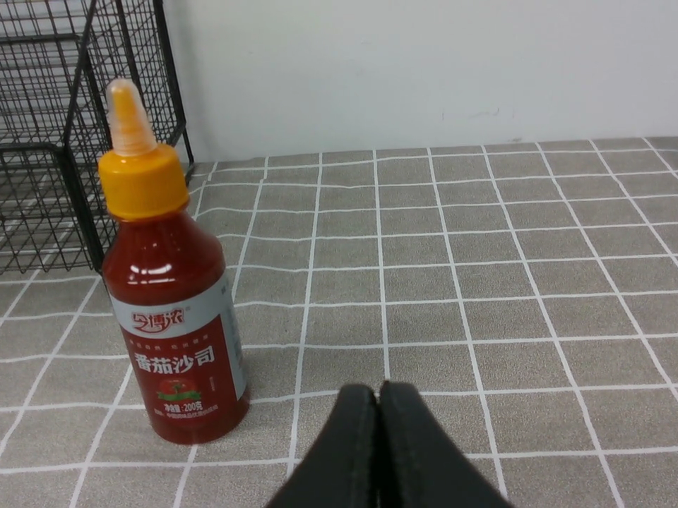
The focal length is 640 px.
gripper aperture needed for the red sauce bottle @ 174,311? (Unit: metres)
0.051 m

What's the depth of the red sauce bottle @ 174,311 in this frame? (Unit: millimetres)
278 mm

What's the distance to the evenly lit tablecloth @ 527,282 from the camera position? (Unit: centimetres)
42.4 cm

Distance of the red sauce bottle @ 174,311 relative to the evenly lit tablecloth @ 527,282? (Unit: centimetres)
24.1 cm

